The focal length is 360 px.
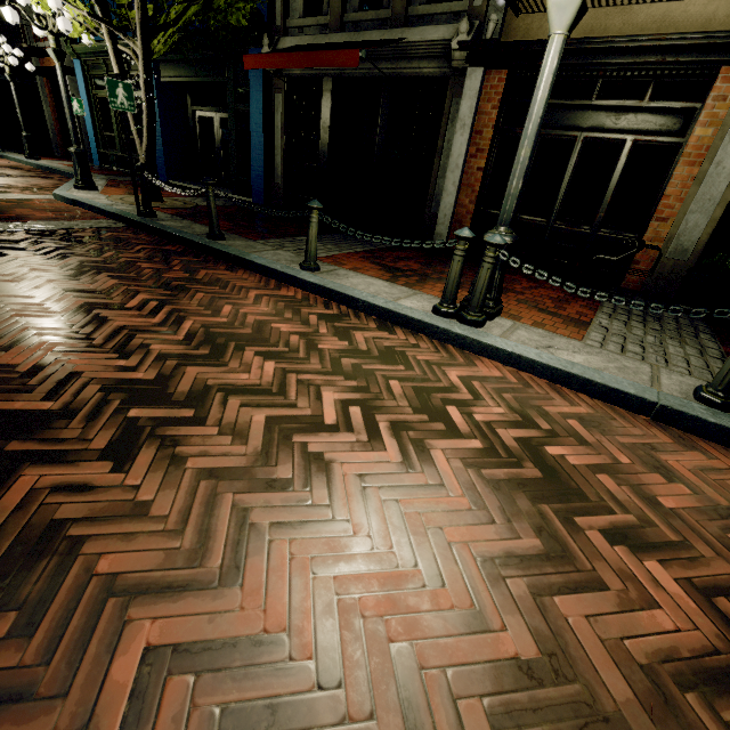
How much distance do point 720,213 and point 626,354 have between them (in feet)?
12.8

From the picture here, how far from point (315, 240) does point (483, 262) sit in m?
2.21

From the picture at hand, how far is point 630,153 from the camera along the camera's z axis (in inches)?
232

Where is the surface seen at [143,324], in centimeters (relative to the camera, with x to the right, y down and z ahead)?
(-191, -35, 314)

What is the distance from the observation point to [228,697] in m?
1.07

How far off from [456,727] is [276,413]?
1.65 meters

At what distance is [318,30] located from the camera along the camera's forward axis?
8359 mm

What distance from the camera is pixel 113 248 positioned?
5.12 metres

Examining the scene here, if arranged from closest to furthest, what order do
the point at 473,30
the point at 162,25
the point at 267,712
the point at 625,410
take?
the point at 267,712, the point at 625,410, the point at 473,30, the point at 162,25

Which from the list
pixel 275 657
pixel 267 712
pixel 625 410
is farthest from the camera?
pixel 625 410

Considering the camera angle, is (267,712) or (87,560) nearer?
(267,712)

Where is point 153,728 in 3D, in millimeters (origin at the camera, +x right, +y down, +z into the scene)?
(-580, 996, 1001)

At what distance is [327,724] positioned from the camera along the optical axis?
3.44 ft

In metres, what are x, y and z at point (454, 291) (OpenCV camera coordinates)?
(0.91, -0.75, 3.72)

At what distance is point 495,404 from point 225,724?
2273mm

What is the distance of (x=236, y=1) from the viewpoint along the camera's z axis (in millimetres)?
6988

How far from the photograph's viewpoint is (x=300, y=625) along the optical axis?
1260mm

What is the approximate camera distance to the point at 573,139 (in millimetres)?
6258

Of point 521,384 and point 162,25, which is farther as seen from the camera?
point 162,25

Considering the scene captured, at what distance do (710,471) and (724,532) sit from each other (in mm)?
572

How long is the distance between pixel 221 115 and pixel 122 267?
10.3 meters

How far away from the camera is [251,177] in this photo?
1035 cm

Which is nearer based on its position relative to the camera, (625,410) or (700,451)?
(700,451)
